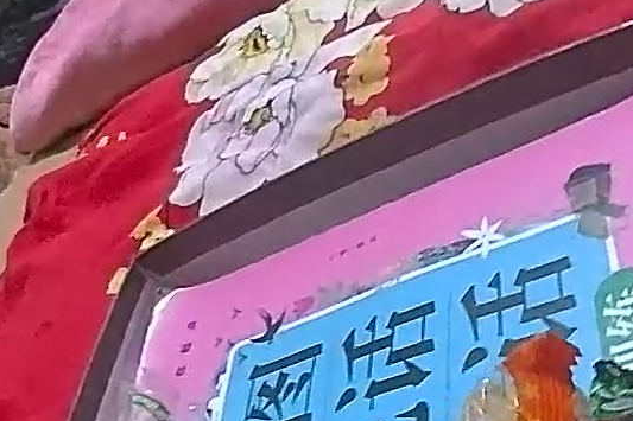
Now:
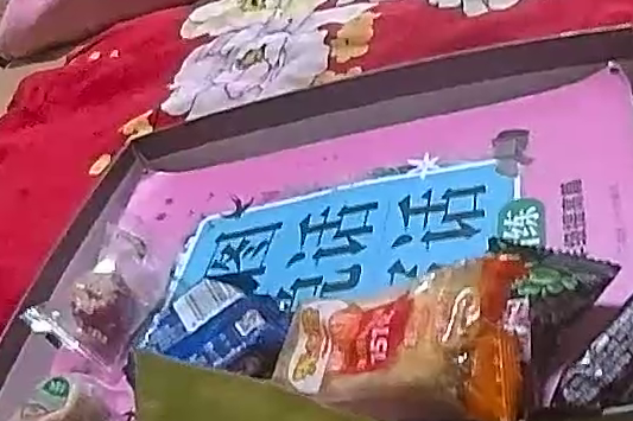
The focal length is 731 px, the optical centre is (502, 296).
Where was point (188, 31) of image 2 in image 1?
[192, 94]
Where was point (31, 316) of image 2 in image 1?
out of view
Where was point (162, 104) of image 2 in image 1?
[171, 195]
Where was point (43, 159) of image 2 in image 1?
[64, 277]
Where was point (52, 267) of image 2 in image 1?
out of view
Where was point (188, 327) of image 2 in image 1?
out of view
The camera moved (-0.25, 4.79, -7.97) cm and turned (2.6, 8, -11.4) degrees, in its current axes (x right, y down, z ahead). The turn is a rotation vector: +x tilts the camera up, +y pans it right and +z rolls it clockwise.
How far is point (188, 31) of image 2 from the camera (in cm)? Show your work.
Match in image 1: (192, 94)
Lens distortion: too large to triangulate
Depth: about 58.9 cm
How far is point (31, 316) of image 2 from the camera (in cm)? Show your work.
Match in image 1: out of view, so can't triangulate
Depth: about 28.6 cm
